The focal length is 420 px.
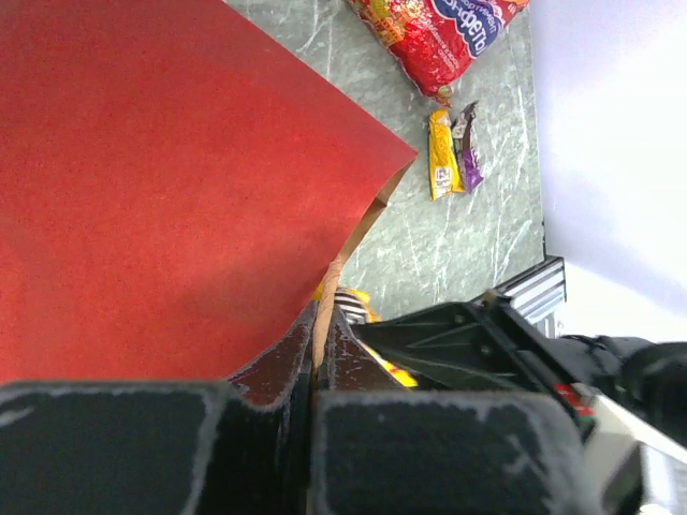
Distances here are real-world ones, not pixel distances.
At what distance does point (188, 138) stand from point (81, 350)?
0.086m

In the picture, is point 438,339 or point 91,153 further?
point 438,339

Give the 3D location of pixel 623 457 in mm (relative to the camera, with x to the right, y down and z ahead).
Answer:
(131, 92, 194)

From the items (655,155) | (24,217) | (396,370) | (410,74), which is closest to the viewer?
(24,217)

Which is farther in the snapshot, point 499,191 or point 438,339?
point 499,191

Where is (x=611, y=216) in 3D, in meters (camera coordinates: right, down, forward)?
(0.456, -0.075, 0.706)

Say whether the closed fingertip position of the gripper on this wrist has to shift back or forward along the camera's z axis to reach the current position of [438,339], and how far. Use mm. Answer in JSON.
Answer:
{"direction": "forward", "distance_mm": 99}

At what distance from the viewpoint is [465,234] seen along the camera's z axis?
64.1 cm

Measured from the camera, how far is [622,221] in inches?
27.33

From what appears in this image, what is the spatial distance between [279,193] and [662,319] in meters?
0.782

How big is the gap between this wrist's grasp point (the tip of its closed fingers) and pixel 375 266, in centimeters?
40.5

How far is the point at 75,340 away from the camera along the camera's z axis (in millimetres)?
147

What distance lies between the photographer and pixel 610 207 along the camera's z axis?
70.2cm

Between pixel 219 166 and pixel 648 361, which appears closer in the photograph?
pixel 219 166

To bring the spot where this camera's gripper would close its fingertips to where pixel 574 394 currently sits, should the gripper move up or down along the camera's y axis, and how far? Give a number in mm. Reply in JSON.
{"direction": "down", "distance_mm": 47}

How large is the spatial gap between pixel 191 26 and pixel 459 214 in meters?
0.519

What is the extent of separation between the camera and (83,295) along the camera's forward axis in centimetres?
15.0

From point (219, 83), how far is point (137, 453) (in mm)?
162

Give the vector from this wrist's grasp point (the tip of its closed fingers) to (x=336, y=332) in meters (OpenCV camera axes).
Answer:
(-0.003, 0.001, -0.035)

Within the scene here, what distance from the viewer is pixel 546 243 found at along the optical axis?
2.657ft

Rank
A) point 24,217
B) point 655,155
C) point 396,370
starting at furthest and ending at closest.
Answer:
point 655,155 > point 396,370 > point 24,217

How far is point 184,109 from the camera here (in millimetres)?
160

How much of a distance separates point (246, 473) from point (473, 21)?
1.774ft

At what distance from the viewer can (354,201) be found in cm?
17.0

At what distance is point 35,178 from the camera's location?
0.475 feet

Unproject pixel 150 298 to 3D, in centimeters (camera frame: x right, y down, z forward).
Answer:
(-7.1, 1.4, 15.5)

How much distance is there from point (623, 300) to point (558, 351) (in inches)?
24.90
